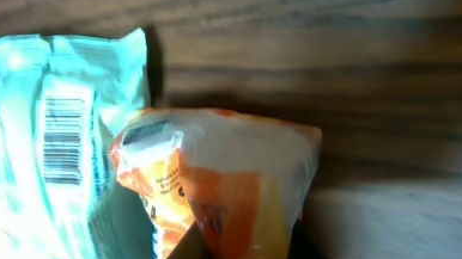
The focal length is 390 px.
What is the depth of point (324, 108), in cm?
9.4
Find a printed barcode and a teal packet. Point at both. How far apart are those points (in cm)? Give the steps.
Printed barcode: at (66, 129), depth ≈ 10.1 cm
Teal packet: at (29, 99), depth ≈ 10.2 cm
Difference in the image plane ≈ 1.3 cm
Depth difference = 10.2 - 10.1 = 0.1 cm
Straight-line distance = √(difference in the image plane² + depth difference²) = √(1.3² + 0.1²) = 1.3 cm
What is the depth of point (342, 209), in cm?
10.4
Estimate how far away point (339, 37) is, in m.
0.086
